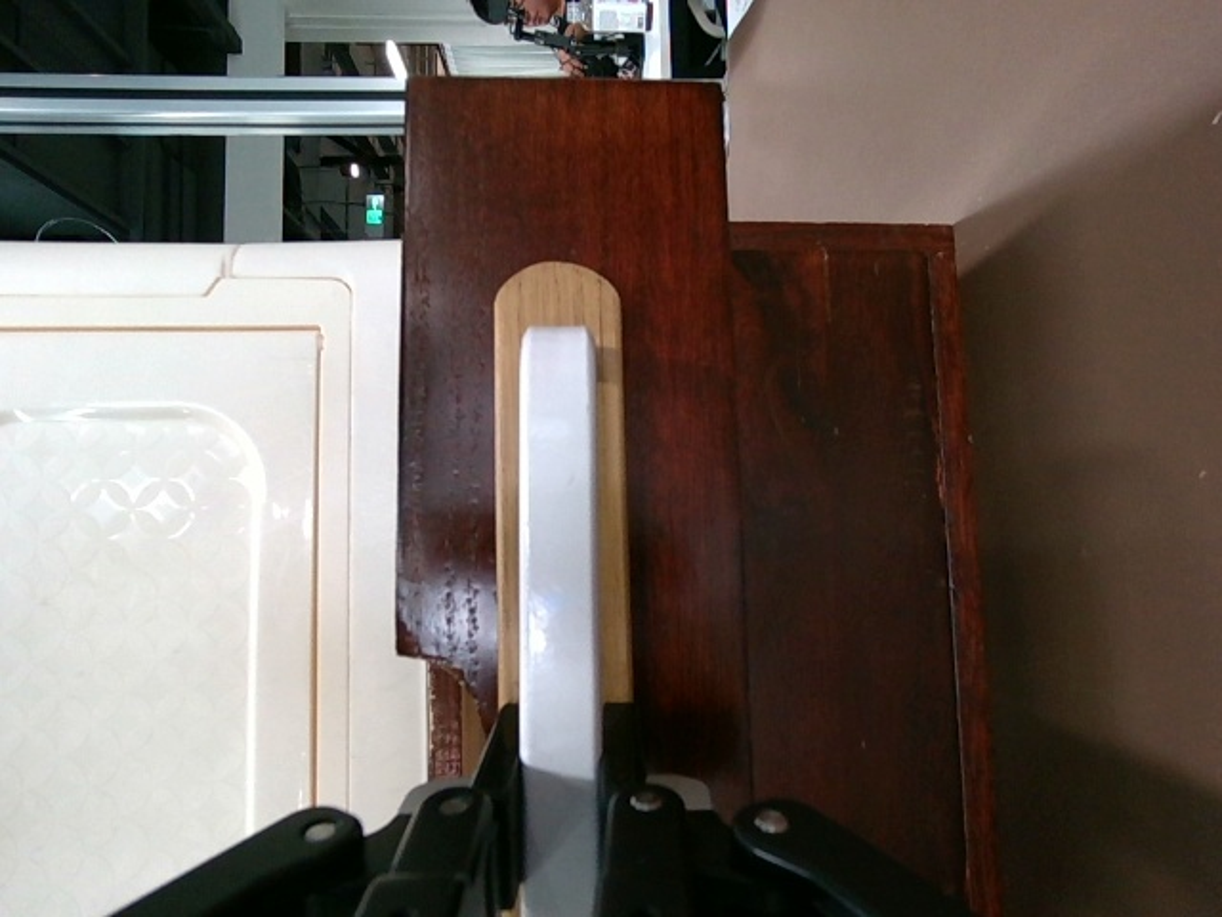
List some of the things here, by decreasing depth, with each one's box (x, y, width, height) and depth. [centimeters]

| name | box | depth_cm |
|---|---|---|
| dark wood cabinet | [399, 80, 600, 835] | 27.3 |
| white panel | [0, 281, 349, 632] | 27.3 |
| light wooden strip | [495, 262, 137, 443] | 17.1 |

